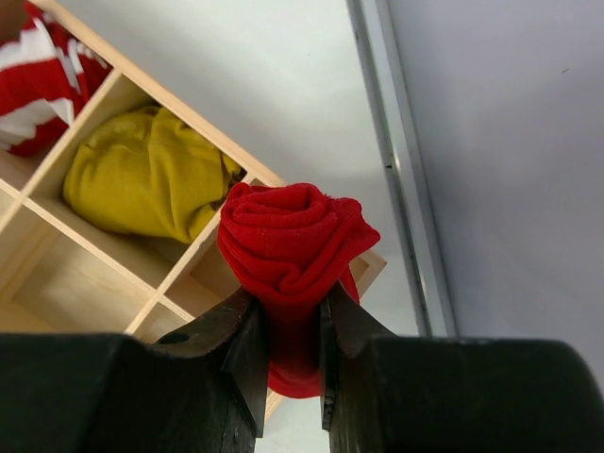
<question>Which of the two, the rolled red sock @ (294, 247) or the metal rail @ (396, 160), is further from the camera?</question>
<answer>metal rail</answer>
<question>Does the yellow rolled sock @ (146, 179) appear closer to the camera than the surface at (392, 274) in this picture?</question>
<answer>yep</answer>
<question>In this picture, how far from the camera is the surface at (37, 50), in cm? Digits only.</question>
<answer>16.3</answer>
